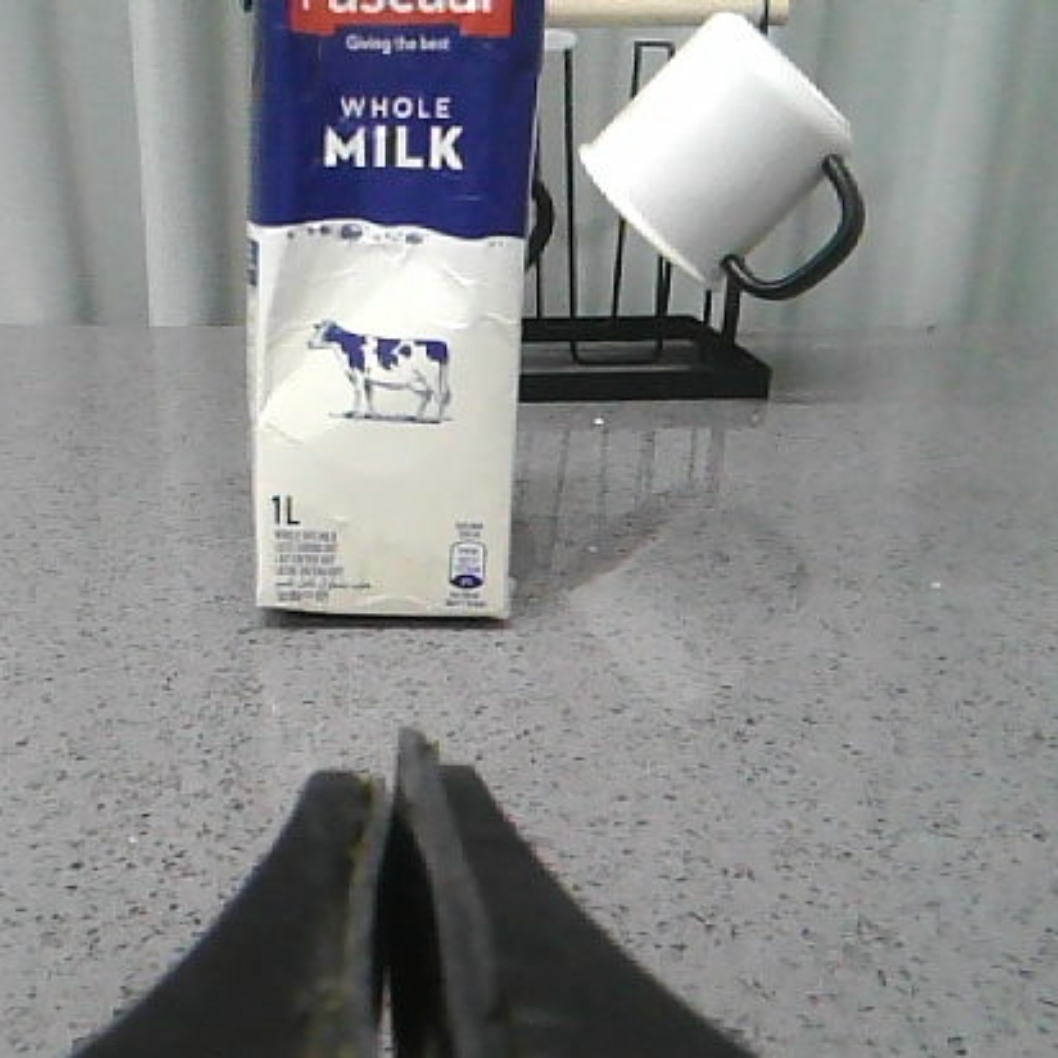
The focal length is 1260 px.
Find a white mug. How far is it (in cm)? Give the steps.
Pixel: (730, 134)
Endpoints: (647, 82), (835, 264)
Span in pixels = sqrt((835 - 647)^2 + (264 - 82)^2) = 262 px
True span ≈ 11.3 cm
Distance from the camera = focal length * true span / span in pixels = 1260 * 11.3 / 262 = 54.3 cm
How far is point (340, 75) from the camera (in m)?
0.316
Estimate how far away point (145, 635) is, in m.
0.365
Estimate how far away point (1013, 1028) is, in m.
0.219
